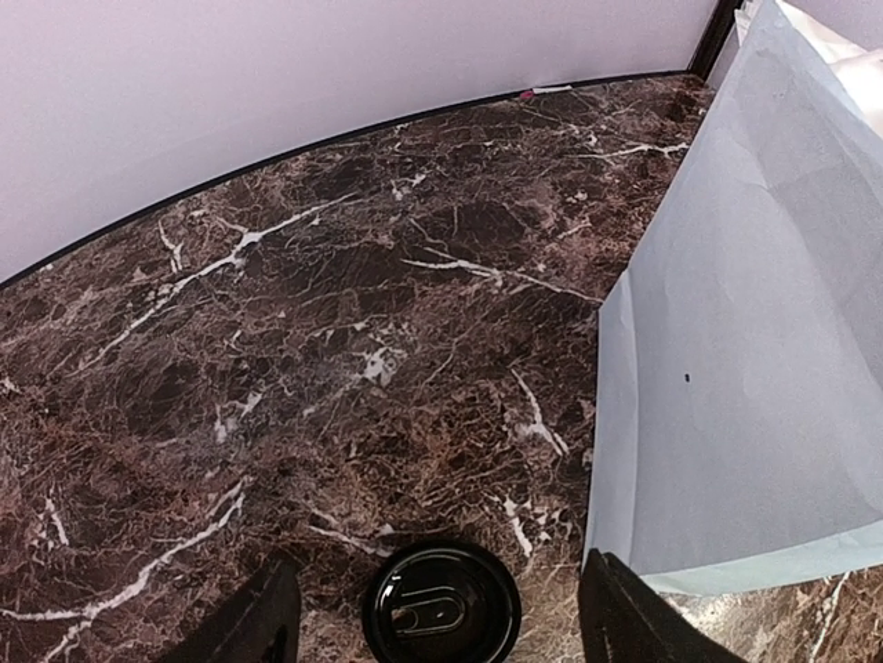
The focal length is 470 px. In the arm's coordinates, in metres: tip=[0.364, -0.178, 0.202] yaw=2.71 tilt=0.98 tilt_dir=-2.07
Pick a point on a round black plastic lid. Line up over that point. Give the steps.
Round black plastic lid: pixel (443, 604)
Going straight down, the gripper lands at: (409, 592)
Gap right in the image: about 0.020 m
Gap up in the image: about -0.007 m
Image right, in the arm's axes = (cos(yaw), sin(yaw)) = (cos(2.71), sin(2.71)) = (-0.908, 0.418)
Image up, in the arm's axes = (-sin(yaw), cos(yaw)) = (-0.418, -0.908)
Move = gap right * image right + gap up * image up = 0.020 * (-0.908, 0.418) + (-0.007) * (-0.418, -0.908) = (-0.015, 0.015) m
New position = tip + move = (0.364, -0.178) + (-0.015, 0.015) = (0.349, -0.163) m
Length of the move = sqrt((-0.015)^2 + 0.015^2) = 0.021 m
Lined up to begin with (within 0.02 m)? 0.021 >= 0.02, so no
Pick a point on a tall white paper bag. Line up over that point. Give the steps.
Tall white paper bag: pixel (737, 475)
Going straight down, the gripper lands at: (409, 592)
Gap right in the image: about 0.114 m
Gap up in the image: about 0.027 m
Image right, in the arm's axes = (cos(yaw), sin(yaw)) = (cos(2.71), sin(2.71)) = (-0.908, 0.418)
Image up, in the arm's axes = (-sin(yaw), cos(yaw)) = (-0.418, -0.908)
Move = gap right * image right + gap up * image up = 0.114 * (-0.908, 0.418) + 0.027 * (-0.418, -0.908) = (-0.115, 0.023) m
New position = tip + move = (0.364, -0.178) + (-0.115, 0.023) = (0.249, -0.155) m
Length of the move = sqrt((-0.115)^2 + 0.023^2) = 0.117 m
Lined up to begin with (within 0.02 m)? 0.117 >= 0.02, so no
